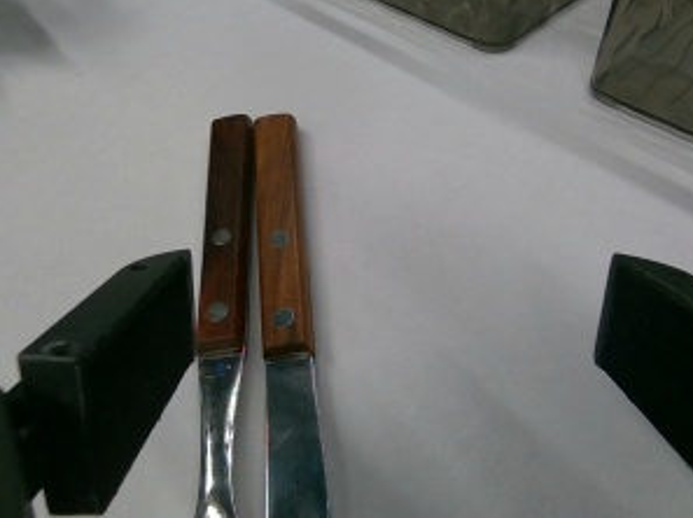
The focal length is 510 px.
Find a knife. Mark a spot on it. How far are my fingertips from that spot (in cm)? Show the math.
Where the fingertips would meet: at (385, 267), depth ≈ 11.2 cm
Knife: at (295, 460), depth ≈ 11.8 cm
Forward = object depth − fingertip depth = 11.8 − 11.2 = 0.6 cm
Right of the fingertips ≈ -2.0 cm
Down from the fingertips ≈ 4.5 cm
Distance = √(forward² + right² + down²) = √(0.6² + (-2.0)² + 4.5²) = 5.0 cm
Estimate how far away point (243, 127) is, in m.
0.187
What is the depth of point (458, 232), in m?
0.158
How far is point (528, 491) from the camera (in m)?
0.111
